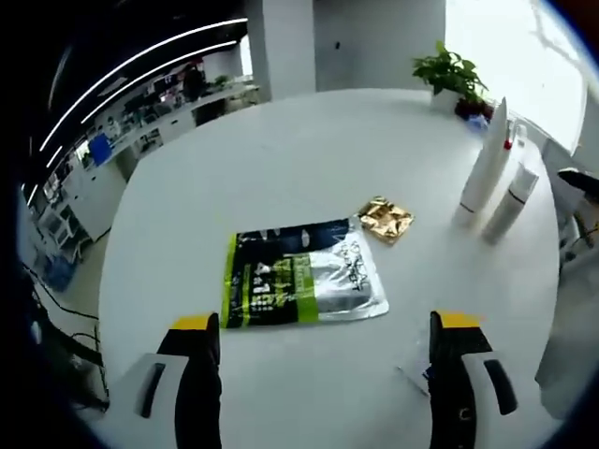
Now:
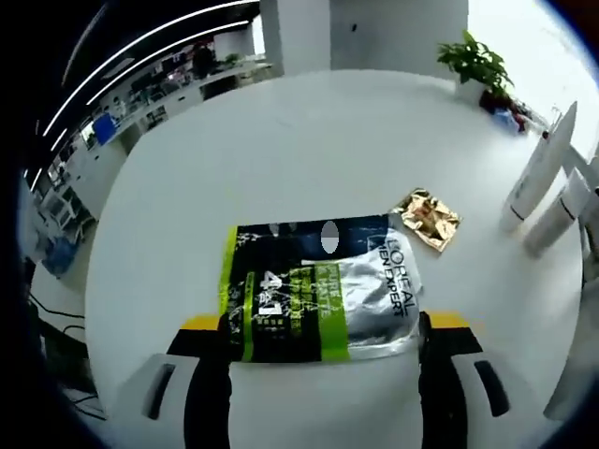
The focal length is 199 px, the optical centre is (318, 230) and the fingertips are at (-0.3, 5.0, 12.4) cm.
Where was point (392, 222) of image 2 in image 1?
[352, 223]
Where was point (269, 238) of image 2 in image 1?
[260, 240]
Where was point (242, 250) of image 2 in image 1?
[241, 250]
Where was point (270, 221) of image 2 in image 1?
[260, 228]
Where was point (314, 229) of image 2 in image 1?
[293, 233]
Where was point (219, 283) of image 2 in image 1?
[224, 275]
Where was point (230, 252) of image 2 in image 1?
[232, 252]
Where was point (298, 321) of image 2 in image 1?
[281, 296]
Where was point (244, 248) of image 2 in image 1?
[242, 248]
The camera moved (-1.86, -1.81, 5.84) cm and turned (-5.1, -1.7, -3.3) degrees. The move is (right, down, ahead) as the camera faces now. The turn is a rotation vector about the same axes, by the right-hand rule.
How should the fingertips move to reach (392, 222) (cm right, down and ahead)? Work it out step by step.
Same point in image 1: (352, 223)
Lens distortion: too large to triangulate
Depth by eye: about 17.2 cm
Right of the camera: about 6.7 cm
Down from the camera: about -0.7 cm
Offset = (right, down, depth) - fingertips = (6.7, -0.7, 17.2) - (-0.3, 5.0, 12.4) = (7.0, -5.7, 4.8) cm
Between the fingers? no
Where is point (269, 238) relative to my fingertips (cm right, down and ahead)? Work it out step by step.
Same point in image 1: (260, 240)
Lens distortion: small
Without the rotation = (260, 240) rotated by (5.1, 1.7, 3.3) degrees = (266, 219)
Disparity in y = 219 - 238 = -19 px
Pixels from centre = 219 - 230 = -11 px
Depth = (focal length * move down - pixels from centre * move ahead) / disparity = (199 * (-1.81) - (-11) * 5.84) / (-19) = (-360.19 - (-64.24)) / (-19) = -295.95 / (-19) = 15.6 cm
Right of the camera: about -4.0 cm
Down from the camera: about 0.6 cm
Offset = (right, down, depth) - fingertips = (-4.0, 0.6, 15.6) - (-0.3, 5.0, 12.4) = (-3.7, -4.4, 3.2) cm
Between the fingers? no
